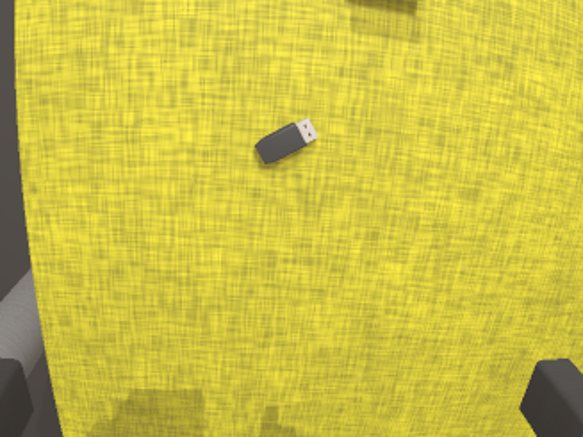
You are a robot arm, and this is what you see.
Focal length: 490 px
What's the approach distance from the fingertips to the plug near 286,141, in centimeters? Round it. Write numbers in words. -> Twenty-four centimetres
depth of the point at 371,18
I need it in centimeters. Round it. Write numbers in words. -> Twenty-six centimetres
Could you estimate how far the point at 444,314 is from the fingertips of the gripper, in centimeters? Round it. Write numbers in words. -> Thirty-one centimetres
